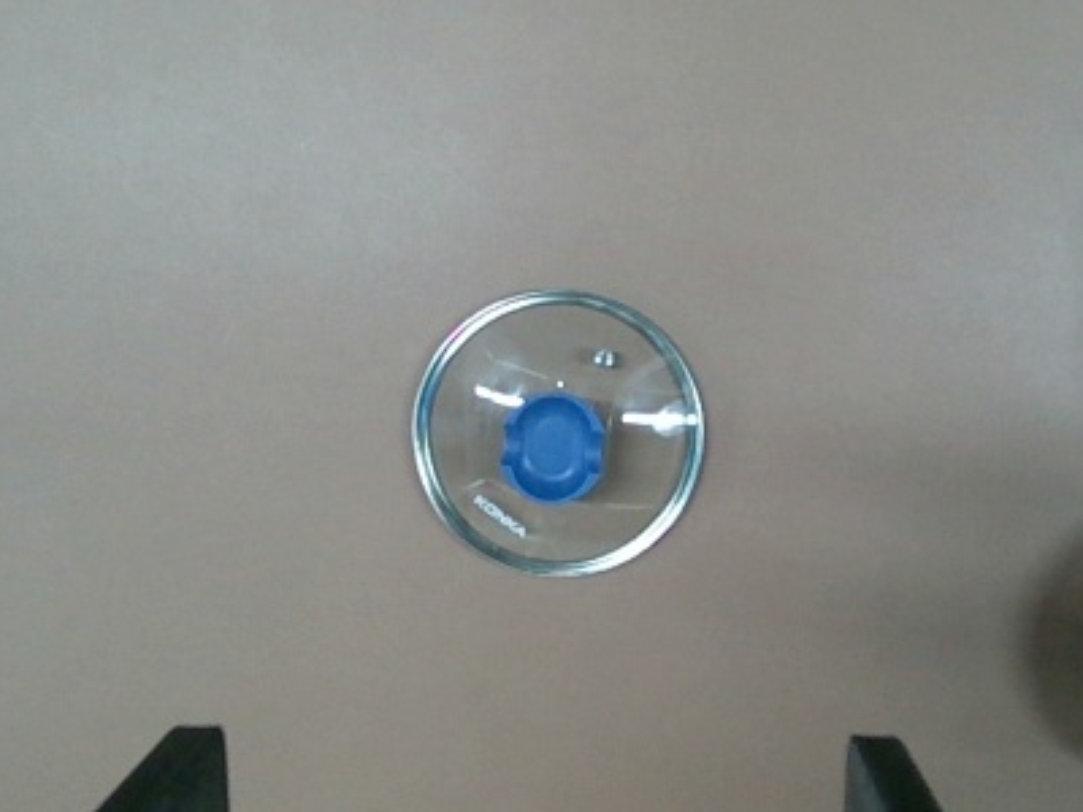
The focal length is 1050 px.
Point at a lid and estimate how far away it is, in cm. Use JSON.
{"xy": [556, 407], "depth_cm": 57.8}
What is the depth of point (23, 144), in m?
0.61
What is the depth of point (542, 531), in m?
0.64
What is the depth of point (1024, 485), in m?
0.63
